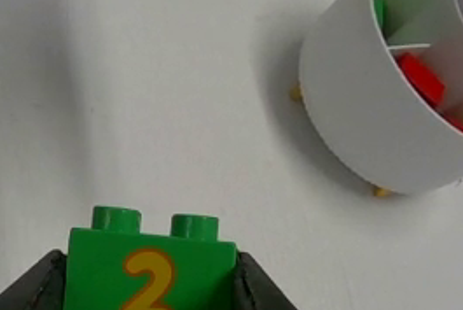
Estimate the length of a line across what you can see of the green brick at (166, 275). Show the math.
Physical size ≈ 3.2 cm
Opposite edges: (66, 266), (232, 281)
Size in pixels = √((232 − 66)² + (281 − 266)²) = 167 px
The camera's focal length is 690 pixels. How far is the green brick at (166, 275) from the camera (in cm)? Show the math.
Distance = focal length × physical size ÷ size in pixels = 690 × 3.2 ÷ 167 = 13.2 cm
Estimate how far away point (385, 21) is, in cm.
46.8
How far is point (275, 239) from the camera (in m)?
0.419
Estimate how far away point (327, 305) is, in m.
0.418
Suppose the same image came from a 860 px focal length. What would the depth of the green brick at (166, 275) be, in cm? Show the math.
Distance = focal length × physical size ÷ size in pixels = 860 × 3.2 ÷ 167 = 16.5 cm
